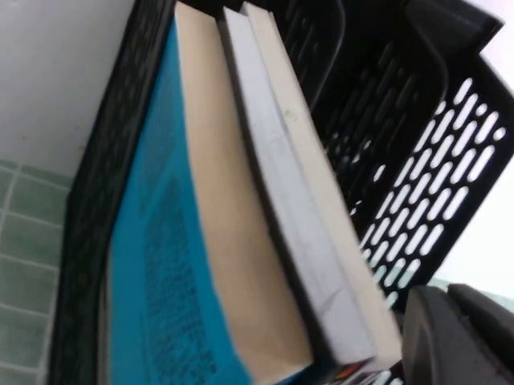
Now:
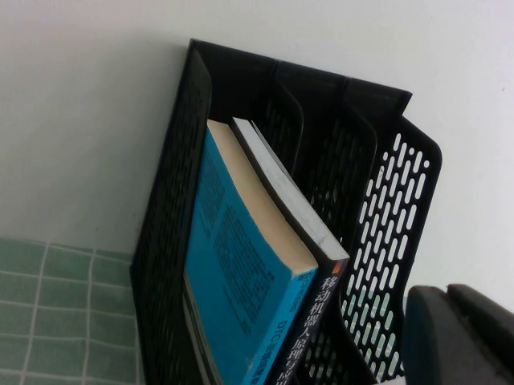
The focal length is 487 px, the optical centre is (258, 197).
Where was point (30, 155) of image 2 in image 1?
out of view
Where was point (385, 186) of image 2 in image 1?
[429, 150]
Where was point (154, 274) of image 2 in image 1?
[83, 223]
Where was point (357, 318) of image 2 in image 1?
hidden
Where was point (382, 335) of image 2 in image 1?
hidden
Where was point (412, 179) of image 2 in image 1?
[472, 149]
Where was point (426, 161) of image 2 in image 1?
[502, 128]
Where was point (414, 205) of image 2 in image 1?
[464, 187]
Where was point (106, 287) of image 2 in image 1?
[26, 220]
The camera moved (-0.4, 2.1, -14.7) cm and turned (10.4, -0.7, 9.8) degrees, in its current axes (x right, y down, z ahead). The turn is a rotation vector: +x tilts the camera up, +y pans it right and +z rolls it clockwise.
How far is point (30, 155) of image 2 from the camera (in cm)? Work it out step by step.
Same point in image 1: out of view, so can't triangulate
Depth by eye: about 47.6 cm
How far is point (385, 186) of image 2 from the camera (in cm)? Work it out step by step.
Same point in image 1: (429, 150)
Lens distortion: small
With the camera's turn undone = (429, 150) rotated by (-10.4, 0.7, -9.8) degrees = (432, 209)
Disparity in x = 432 - 385 = 47 px
Pixels from centre = 432 - 258 = 174 px
Depth = (focal length * move right - pixels from centre * move ahead) / disparity = (487 * (-0.4) - 174 * (-14.7)) / 47 = (-194.8 - (-2557.8)) / 47 = 2363 / 47 = 50.3 cm
